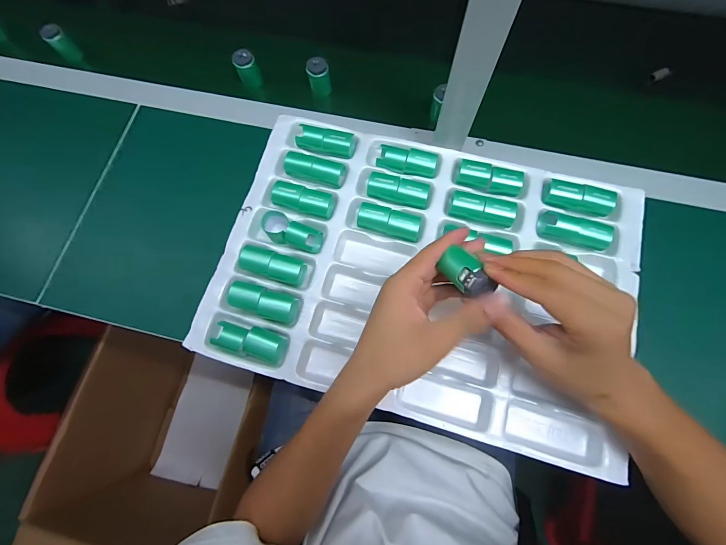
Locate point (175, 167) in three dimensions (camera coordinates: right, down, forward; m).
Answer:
(-0.343, -0.193, 0.603)

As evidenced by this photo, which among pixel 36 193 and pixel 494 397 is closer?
pixel 494 397

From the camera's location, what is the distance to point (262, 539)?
1.041 feet

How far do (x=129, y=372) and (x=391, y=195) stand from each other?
2.723 ft

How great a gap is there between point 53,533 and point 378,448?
0.82m

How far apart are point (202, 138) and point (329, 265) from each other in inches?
18.37

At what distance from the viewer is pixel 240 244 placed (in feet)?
1.25

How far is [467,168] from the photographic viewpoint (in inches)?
15.26

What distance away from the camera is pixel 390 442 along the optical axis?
41.5cm

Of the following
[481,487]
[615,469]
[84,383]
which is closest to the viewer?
[615,469]

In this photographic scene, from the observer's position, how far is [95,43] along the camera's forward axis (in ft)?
1.96

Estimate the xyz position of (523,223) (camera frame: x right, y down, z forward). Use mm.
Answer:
(185, -56, 378)

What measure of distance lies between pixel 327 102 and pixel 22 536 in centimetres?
99.3

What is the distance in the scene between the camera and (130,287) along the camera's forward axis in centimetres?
54.1

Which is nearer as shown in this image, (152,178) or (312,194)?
(312,194)

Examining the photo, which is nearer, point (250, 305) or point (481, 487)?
point (250, 305)

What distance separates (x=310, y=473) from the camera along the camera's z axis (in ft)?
0.99

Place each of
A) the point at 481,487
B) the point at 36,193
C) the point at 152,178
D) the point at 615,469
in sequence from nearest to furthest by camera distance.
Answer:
the point at 615,469 → the point at 481,487 → the point at 152,178 → the point at 36,193

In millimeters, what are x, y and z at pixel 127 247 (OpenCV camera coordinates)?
(-378, -40, 528)

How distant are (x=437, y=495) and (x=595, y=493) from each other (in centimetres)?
64.8

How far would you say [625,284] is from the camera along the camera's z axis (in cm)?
35.4

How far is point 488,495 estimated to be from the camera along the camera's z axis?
410 millimetres
